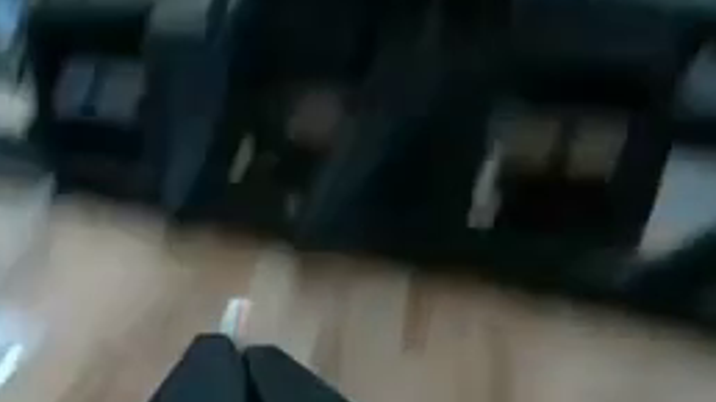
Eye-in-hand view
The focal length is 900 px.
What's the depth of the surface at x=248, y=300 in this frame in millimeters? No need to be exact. 490
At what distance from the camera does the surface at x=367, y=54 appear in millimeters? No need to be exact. 260
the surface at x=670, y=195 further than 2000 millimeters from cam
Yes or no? No
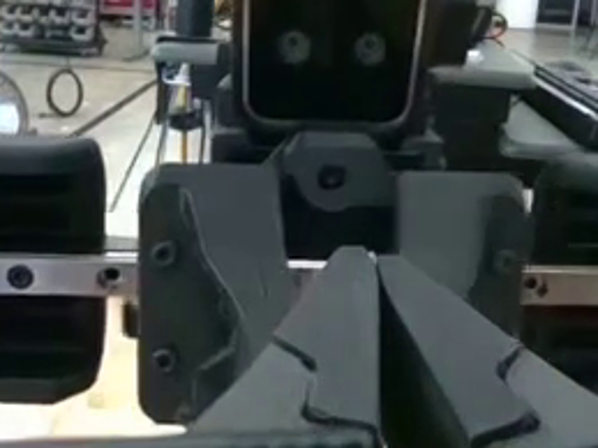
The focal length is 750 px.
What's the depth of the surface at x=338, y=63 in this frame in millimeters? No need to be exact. 183
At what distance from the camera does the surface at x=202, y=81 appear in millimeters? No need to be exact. 898
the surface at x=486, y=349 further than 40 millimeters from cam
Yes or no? Yes
